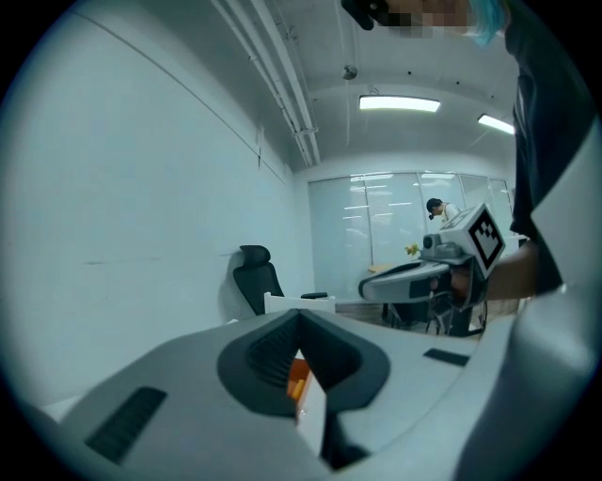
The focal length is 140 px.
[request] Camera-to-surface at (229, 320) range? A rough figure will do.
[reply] 88 centimeters.
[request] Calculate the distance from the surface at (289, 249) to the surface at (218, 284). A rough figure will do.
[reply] 143 centimeters.
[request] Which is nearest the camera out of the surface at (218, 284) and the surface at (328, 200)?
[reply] The surface at (218, 284).
